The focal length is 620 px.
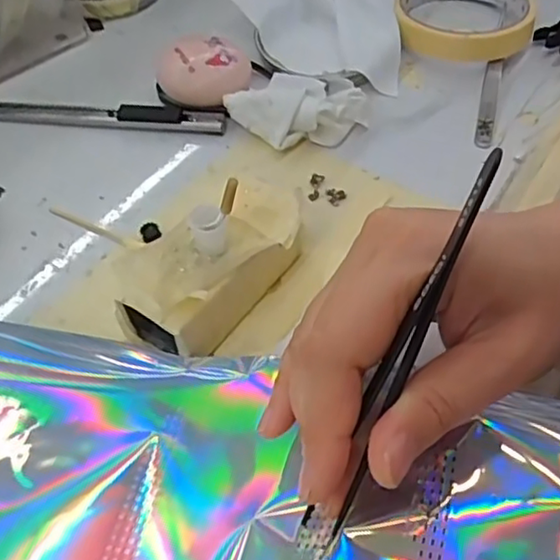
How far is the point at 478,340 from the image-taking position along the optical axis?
18.1cm

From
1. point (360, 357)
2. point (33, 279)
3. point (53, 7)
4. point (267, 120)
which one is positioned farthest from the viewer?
point (53, 7)

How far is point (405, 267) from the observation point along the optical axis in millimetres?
170

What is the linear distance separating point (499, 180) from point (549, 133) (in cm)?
4.5

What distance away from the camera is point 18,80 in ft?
1.253

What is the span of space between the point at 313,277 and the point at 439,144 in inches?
4.49

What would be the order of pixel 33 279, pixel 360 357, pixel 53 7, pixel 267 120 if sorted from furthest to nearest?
pixel 53 7 > pixel 267 120 > pixel 33 279 > pixel 360 357

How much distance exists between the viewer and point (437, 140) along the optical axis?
0.336m

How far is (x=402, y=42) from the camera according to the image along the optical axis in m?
0.379

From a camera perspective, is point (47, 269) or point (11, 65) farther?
point (11, 65)

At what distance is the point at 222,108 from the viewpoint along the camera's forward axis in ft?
1.121

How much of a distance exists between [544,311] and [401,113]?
200 mm

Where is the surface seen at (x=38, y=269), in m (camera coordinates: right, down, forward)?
(-0.103, -0.004, 0.295)

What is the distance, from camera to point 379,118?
34.4 centimetres

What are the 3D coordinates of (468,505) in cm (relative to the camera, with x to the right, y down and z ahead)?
(6.6, 7.9, 20.8)

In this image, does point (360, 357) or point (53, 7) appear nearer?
point (360, 357)

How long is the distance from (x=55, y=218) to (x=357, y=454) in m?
0.193

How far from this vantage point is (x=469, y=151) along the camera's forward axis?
0.330m

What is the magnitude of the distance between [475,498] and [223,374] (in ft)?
0.348

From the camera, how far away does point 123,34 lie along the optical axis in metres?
0.403

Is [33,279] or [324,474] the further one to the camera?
[33,279]

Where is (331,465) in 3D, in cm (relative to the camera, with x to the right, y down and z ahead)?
(1.5, 5.2, 17.1)

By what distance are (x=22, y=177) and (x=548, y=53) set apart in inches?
12.12
